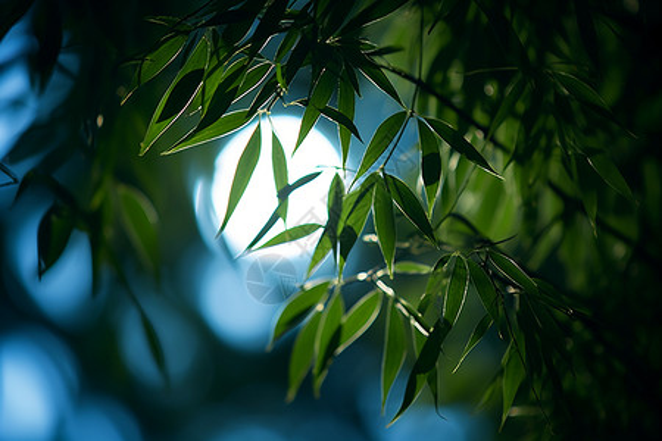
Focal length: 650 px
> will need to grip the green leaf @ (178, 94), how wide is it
~1.6 cm
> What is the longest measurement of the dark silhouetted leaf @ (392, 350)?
~9.1 cm
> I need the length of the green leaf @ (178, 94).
~8.2 cm
